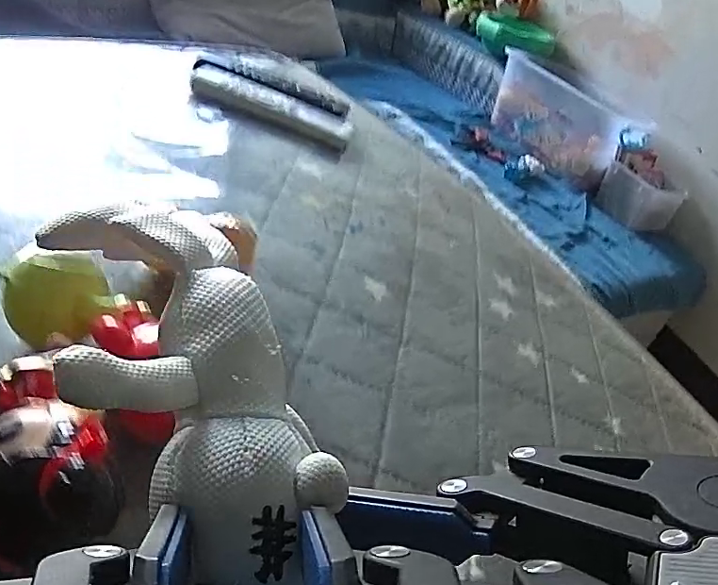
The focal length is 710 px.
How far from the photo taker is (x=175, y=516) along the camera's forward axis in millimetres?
131

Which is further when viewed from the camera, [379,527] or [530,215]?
[530,215]

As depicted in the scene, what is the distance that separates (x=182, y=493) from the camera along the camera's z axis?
0.15 m

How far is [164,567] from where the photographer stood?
11.0 centimetres

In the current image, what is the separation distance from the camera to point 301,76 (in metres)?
0.76

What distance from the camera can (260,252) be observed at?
1.445ft

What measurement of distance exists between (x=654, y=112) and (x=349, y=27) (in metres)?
1.04

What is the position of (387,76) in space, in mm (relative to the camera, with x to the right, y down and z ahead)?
(103, -668, 2112)

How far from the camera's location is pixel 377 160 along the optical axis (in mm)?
647

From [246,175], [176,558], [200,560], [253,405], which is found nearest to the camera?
[176,558]

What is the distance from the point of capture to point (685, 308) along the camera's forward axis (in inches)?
71.62

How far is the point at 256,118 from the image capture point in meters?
0.63

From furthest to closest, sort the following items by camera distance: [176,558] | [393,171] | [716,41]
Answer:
[716,41] → [393,171] → [176,558]

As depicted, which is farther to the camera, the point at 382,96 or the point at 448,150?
the point at 382,96

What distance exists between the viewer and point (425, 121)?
185.0 centimetres

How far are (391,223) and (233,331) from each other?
0.38m

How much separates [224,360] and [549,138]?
1.88 m

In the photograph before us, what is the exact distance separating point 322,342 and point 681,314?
185.5cm

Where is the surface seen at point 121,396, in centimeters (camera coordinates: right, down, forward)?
(-5.5, 2.4, 15.4)

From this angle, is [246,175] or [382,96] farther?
[382,96]

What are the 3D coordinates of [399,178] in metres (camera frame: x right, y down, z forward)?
(0.037, -0.102, 0.624)

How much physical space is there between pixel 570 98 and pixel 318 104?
1379 millimetres

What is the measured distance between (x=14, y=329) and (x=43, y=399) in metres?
0.07
